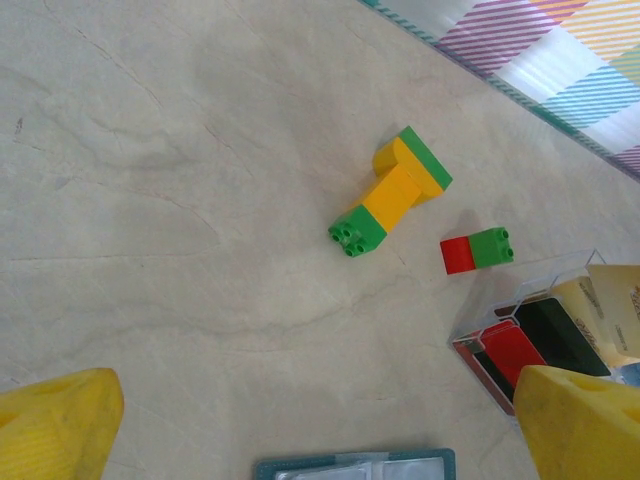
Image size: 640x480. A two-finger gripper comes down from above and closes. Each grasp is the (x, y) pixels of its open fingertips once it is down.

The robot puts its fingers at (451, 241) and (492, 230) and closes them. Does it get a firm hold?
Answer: Yes

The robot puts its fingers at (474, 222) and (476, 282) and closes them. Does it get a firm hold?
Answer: Yes

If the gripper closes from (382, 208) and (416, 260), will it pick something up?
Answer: No

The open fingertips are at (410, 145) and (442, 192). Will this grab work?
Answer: No

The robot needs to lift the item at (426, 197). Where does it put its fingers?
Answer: [[359, 176], [400, 224]]

